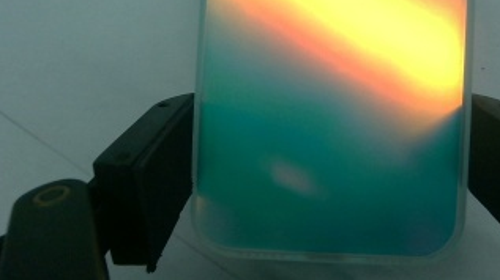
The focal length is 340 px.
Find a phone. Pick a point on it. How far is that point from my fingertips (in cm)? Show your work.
Where the fingertips would meet: pixel (323, 117), depth ≈ 11.2 cm
Phone: pixel (335, 92), depth ≈ 8.3 cm
Forward = object depth − fingertip depth = 8.3 − 11.2 = -2.9 cm
Right of the fingertips ≈ 0.1 cm
Down from the fingertips ≈ -0.8 cm
Straight-line distance = √(forward² + right² + down²) = √((-2.9)² + 0.1² + (-0.8)²) = 3.0 cm
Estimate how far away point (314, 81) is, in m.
0.083
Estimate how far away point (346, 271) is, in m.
0.097
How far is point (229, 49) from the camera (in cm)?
8.4
